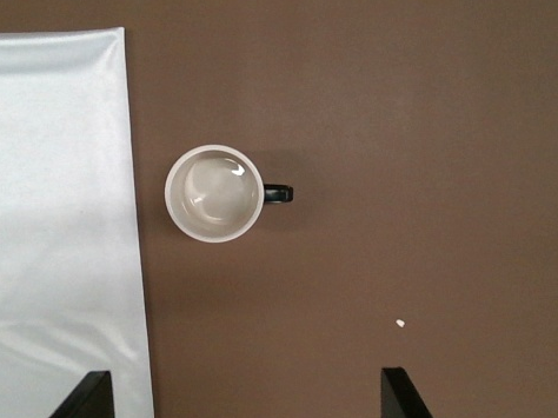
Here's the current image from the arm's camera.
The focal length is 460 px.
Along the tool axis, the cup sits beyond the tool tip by 14.5 inches.
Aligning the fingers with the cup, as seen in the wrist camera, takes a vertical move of 1.3 inches up.
